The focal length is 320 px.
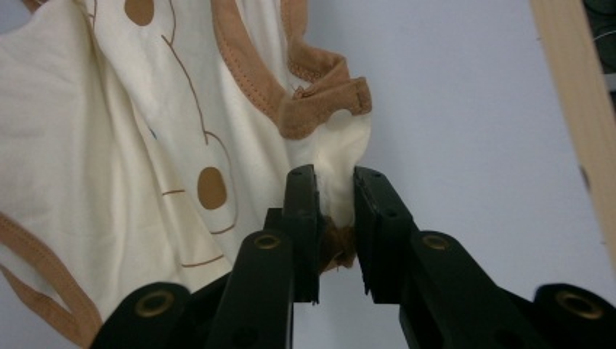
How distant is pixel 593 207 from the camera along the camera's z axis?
0.972 feet

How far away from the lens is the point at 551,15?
312 millimetres

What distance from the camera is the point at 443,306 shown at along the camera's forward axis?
5.5 centimetres

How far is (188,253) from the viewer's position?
8.41 inches

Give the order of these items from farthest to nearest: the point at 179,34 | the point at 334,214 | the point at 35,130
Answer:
the point at 35,130, the point at 179,34, the point at 334,214

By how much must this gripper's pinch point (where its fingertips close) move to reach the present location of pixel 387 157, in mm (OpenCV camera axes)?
(57, -23, 145)

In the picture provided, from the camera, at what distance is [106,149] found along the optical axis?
0.703 ft

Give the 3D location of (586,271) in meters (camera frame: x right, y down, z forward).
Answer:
(0.257, 0.088, 0.287)

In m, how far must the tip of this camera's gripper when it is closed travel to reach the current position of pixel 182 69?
0.127

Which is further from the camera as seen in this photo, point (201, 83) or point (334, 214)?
point (201, 83)

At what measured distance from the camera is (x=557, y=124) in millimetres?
297

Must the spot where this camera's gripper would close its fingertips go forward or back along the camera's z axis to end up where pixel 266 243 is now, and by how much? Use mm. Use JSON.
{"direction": "back", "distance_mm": 40}

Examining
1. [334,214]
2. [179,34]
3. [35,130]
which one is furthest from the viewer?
[35,130]

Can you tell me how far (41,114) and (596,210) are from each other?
18.35 inches

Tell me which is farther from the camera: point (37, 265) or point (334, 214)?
point (37, 265)

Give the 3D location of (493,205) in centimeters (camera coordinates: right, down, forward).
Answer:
(16.3, 2.6, 27.4)

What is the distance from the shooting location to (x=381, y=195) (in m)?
0.087

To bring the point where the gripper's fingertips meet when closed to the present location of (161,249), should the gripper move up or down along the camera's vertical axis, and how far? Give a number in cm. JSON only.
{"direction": "down", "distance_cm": 4.2}

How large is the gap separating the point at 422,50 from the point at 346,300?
219 mm

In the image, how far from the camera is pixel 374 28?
0.881ft

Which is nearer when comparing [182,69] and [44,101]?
[182,69]

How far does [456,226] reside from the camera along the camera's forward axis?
0.264 m

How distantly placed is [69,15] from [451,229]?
1.070ft

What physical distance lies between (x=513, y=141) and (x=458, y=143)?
0.190 feet

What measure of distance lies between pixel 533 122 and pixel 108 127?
14.05 inches

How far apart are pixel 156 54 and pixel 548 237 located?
346 mm

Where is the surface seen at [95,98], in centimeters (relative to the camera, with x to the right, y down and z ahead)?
(-14.6, -5.3, 21.6)
